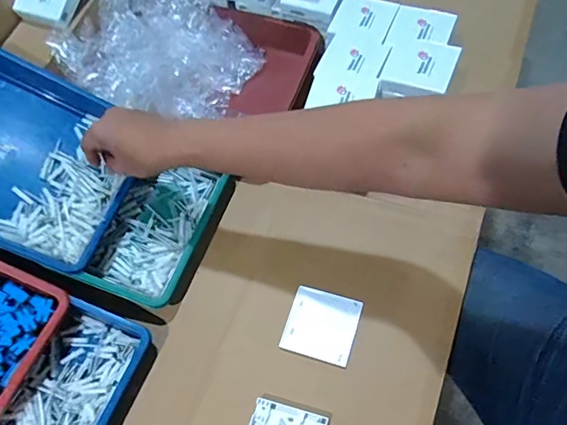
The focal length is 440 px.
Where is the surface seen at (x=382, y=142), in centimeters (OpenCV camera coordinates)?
(8.7, -5.8, 39.6)

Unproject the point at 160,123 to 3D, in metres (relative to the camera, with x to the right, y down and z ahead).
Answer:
(-0.133, -0.093, 0.502)

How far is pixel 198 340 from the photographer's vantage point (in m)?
0.573

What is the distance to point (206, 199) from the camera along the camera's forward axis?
641mm

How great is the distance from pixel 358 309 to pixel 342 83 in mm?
303

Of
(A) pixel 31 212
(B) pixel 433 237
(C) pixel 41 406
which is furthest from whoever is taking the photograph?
(B) pixel 433 237

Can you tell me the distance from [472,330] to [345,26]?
1.512ft

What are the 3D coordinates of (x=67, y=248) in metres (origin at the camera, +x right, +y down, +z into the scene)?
(-0.270, 0.049, 0.562)

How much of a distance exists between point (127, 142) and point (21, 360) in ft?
0.925

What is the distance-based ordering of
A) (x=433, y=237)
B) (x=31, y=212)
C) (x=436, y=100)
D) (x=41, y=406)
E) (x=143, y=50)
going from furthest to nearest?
(x=143, y=50) → (x=433, y=237) → (x=31, y=212) → (x=41, y=406) → (x=436, y=100)

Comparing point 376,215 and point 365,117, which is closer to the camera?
point 365,117

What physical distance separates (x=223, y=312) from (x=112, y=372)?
0.506 feet

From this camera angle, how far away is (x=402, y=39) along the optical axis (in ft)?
2.170

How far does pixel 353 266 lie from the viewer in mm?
586

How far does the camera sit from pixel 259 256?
1.975 ft

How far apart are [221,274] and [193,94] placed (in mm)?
306

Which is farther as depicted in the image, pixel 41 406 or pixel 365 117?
pixel 41 406

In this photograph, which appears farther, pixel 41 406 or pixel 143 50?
pixel 143 50

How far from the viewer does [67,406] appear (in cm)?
50.9

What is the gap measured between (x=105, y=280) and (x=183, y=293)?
99 millimetres

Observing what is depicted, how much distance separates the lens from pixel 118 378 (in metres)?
0.529

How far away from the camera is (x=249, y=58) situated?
762 millimetres

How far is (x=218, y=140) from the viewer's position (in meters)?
0.478
